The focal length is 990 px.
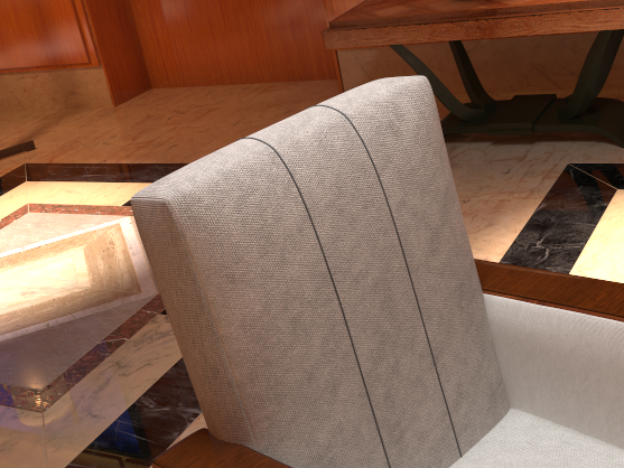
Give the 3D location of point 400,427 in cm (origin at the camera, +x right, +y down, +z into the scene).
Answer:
(14, 30, 155)

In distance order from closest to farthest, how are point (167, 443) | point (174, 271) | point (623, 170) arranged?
point (174, 271) → point (167, 443) → point (623, 170)

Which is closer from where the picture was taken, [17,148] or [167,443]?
[167,443]

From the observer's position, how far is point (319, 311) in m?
1.44

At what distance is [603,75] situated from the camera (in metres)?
3.89

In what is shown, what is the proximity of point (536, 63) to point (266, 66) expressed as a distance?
1675 mm

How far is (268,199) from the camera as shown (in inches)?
54.8

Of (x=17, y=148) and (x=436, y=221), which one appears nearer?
(x=436, y=221)

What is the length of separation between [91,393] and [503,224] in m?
1.44

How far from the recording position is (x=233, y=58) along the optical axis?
5.64m

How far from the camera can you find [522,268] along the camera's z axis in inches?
69.4

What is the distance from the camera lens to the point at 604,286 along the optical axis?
1623 mm

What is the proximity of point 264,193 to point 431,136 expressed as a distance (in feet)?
1.12

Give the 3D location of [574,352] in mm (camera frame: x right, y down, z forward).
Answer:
(416, 187, 1595)

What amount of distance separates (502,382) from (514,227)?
158 cm

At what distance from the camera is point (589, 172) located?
355cm

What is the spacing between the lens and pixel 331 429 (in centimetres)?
147

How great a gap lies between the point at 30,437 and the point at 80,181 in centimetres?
213

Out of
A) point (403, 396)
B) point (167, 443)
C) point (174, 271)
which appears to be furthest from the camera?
point (167, 443)

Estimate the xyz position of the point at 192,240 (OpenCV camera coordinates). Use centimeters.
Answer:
(-16, 1, 133)

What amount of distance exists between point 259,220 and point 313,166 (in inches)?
5.0

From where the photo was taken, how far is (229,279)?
1360 millimetres

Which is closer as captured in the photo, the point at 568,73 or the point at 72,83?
the point at 568,73
